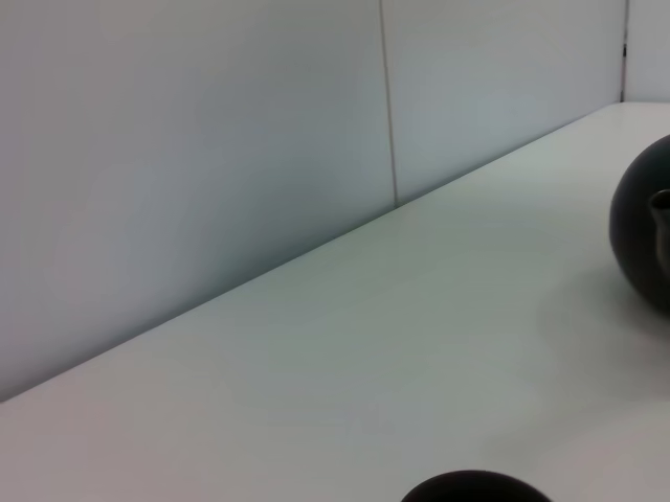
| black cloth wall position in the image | not in the image |
| the spot at pixel (247, 434) to the spot at pixel (582, 372) dist | 0.157 meters |
| pale panelled wall position in the image | (210, 157) |
| measured depth of the spot at pixel (216, 160) | 0.421 meters |
